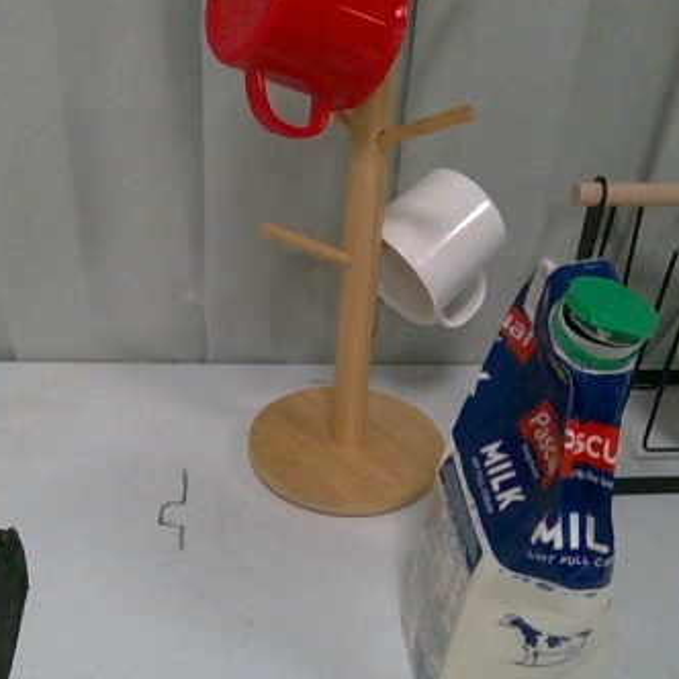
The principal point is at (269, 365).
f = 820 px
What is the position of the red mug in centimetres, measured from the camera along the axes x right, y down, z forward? (1.6, -15.1, 34.6)
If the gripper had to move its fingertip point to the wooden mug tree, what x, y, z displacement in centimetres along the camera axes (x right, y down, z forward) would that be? (4.1, 3.2, 41.9)
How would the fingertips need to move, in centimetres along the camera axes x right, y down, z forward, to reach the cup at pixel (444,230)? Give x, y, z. (9.0, -9.9, 36.0)
